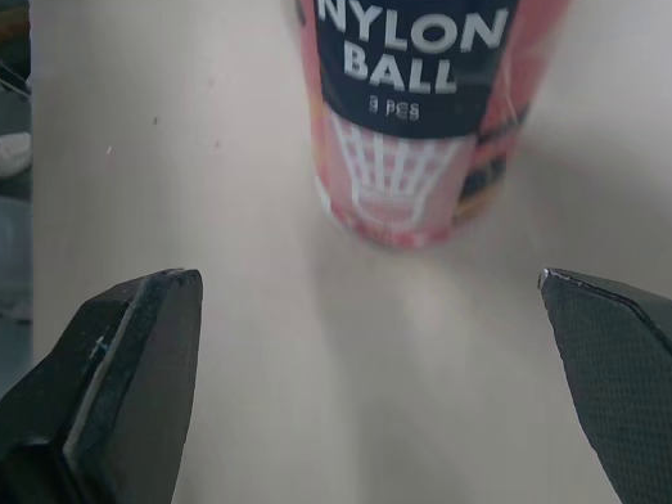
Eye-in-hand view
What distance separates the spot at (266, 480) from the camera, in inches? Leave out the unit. 5.0
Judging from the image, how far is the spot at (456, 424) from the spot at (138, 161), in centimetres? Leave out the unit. 13.9
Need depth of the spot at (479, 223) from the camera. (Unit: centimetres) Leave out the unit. 16.0
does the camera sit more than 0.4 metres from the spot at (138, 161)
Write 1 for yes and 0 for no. 0
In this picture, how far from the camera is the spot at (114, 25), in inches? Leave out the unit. 8.7
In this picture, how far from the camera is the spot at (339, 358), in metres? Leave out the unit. 0.142
